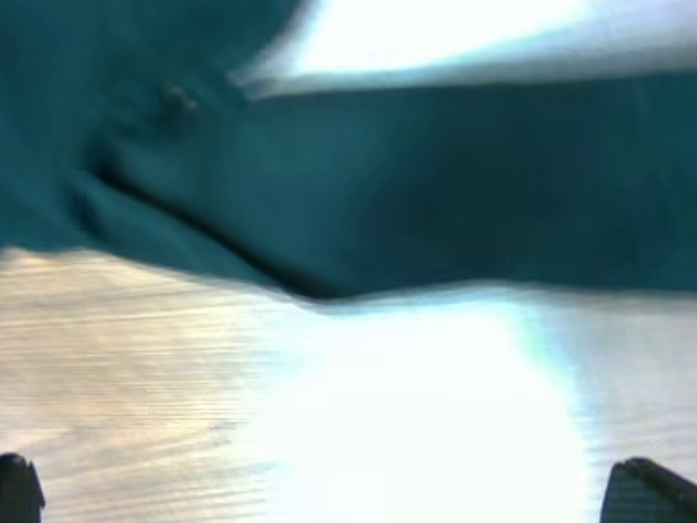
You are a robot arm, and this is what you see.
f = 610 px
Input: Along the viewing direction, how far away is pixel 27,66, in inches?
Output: Roughly 11.9 in.
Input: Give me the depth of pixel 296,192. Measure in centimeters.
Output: 29.7 cm or so.
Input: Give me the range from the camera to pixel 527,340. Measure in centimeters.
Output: The camera is 30.2 cm from pixel 527,340.
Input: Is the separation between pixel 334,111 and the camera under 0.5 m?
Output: Yes
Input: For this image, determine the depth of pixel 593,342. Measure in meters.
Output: The camera is 0.297 m from pixel 593,342.
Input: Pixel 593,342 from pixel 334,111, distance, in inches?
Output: That's roughly 6.5 in.
